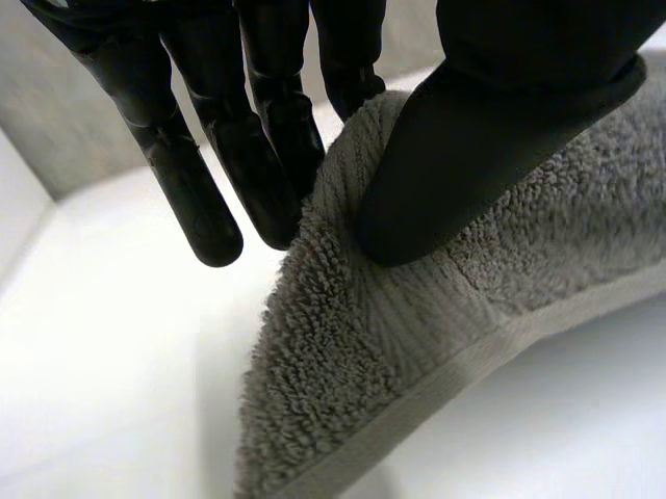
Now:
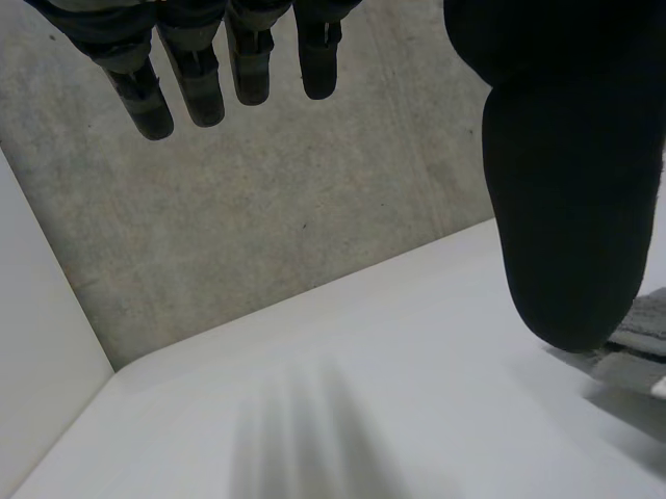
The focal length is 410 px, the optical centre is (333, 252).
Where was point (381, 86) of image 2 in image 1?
out of view
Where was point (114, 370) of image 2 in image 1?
[54, 200]
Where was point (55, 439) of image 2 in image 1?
[17, 257]
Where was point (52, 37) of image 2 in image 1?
out of view
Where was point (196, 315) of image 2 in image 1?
[131, 152]
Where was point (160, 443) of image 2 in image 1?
[120, 257]
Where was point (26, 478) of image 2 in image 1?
[2, 285]
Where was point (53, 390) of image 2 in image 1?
[3, 216]
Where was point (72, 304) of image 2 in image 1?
out of view
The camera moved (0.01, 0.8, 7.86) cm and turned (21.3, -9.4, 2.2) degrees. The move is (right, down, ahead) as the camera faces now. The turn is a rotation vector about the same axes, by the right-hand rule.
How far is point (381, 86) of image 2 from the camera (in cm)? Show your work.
Match in image 1: out of view, so can't triangulate
Depth by eye ~ 63.5 cm
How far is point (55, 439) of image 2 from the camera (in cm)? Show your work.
Match in image 1: (17, 257)
Lens distortion: small
Corrected for the turn = (17, 257) rotated by (-21.3, 9.4, -2.2) degrees = (97, 420)
Disparity in x = 97 - 55 = 42 px
Pixels from centre = 97 - 333 = -236 px
Depth = (focal length * move right - pixels from centre * move ahead) / disparity = (410 * 0.01 - (-236) * 7.86) / 42 = (4.1 - (-1854.96)) / 42 = 1859.06 / 42 = 44.3 cm
